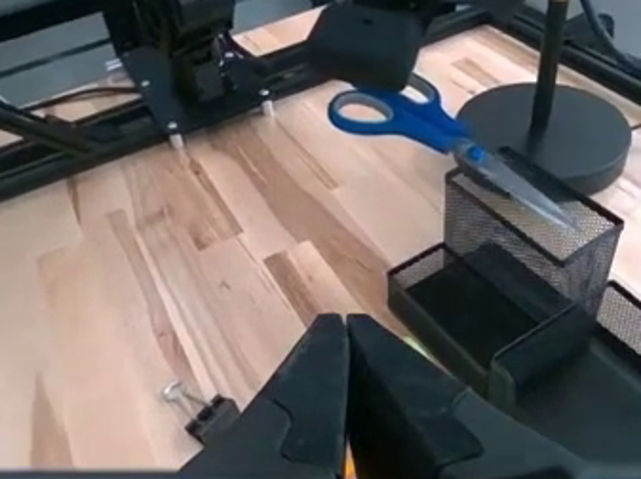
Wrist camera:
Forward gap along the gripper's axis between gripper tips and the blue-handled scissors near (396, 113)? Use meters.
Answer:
0.328 m from the fingertips.
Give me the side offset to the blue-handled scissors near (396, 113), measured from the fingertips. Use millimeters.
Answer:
Around 59 mm right.
